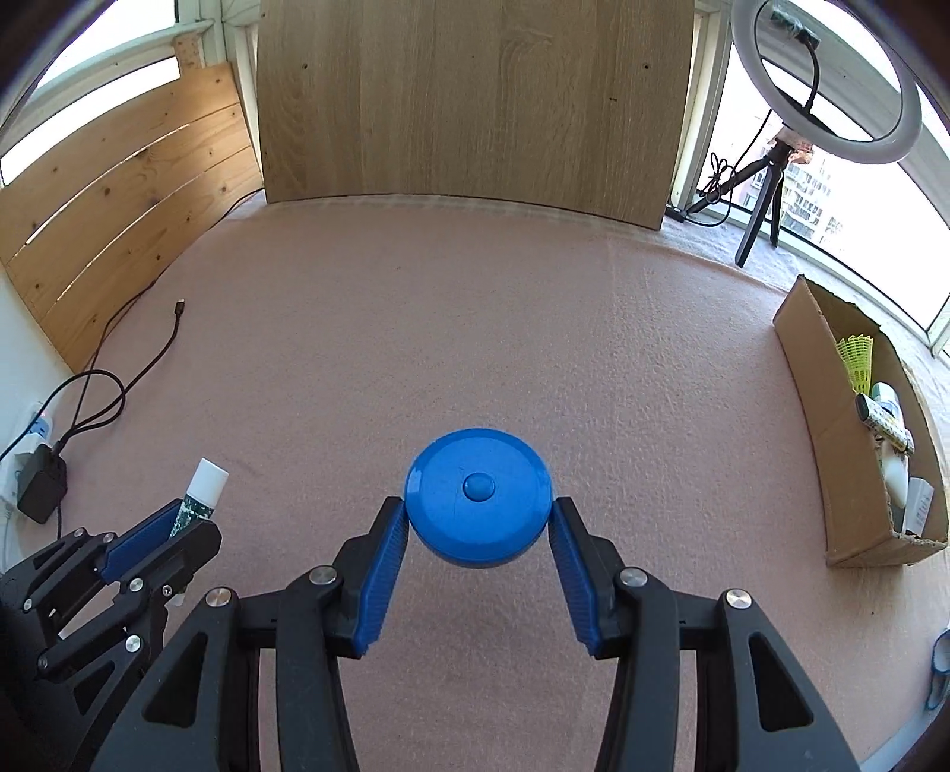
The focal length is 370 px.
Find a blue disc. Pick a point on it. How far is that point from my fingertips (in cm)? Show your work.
Where the fingertips would meet: pixel (480, 512), depth: about 12.9 cm
Blue disc: pixel (480, 497), depth: about 11.5 cm
Forward = object depth - fingertip depth = 11.5 - 12.9 = -1.4 cm
Right of the fingertips: about 0.0 cm
Down from the fingertips: about -0.9 cm
Distance = sqrt(forward^2 + right^2 + down^2) = sqrt((-1.4)^2 + 0.0^2 + (-0.9)^2) = 1.7 cm
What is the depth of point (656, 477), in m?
0.191
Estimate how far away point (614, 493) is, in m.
0.186
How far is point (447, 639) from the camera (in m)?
0.144
